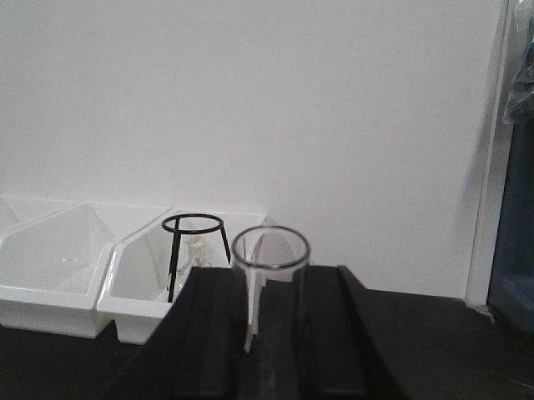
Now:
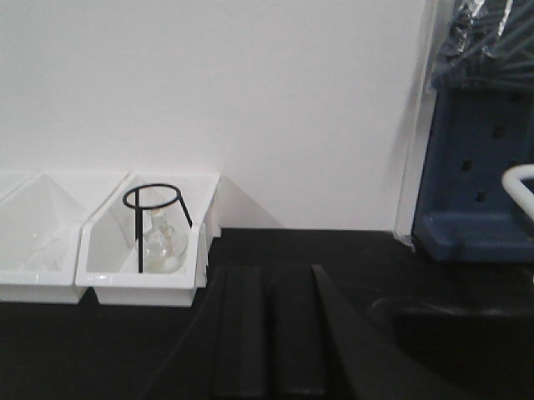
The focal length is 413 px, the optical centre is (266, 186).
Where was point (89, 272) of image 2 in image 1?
[113, 297]
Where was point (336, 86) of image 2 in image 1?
[399, 124]
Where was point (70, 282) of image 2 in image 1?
[90, 307]
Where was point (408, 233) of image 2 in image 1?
[483, 303]
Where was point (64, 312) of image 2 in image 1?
[78, 346]
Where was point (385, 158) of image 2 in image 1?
[454, 209]
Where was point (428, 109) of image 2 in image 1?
[504, 153]
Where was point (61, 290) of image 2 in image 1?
[79, 318]
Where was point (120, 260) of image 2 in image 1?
[149, 297]
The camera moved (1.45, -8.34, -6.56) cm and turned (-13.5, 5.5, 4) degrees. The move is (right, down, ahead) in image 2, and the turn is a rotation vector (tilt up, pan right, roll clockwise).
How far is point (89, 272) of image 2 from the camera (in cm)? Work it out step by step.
Same point in image 1: (113, 297)
Lens distortion: small
Corrected for the turn = (113, 297) rotated by (13.5, -5.5, -4) degrees = (78, 211)
Parallax in y = 211 − 272 = -61 px
Pixels from centre = 211 − 186 = 25 px
Depth = (focal length × move down − pixels from centre × move ahead) / parallax = (413 × (-8.34) − 25 × (-6.56)) / (-61) = (-3444.42 − (-164)) / (-61) = -3280.42 / (-61) = 53.8 cm
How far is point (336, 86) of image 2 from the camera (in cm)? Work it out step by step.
Same point in image 1: (399, 124)
Lens distortion: small
Corrected for the turn = (399, 124) rotated by (13.5, -5.5, -4) degrees = (355, 14)
Parallax in y = 14 − 86 = -72 px
Pixels from centre = 14 − 186 = -172 px
Depth = (focal length × move down − pixels from centre × move ahead) / parallax = (413 × (-8.34) − (-172) × (-6.56)) / (-72) = (-3444.42 − 1128.32) / (-72) = -4572.74 / (-72) = 63.5 cm
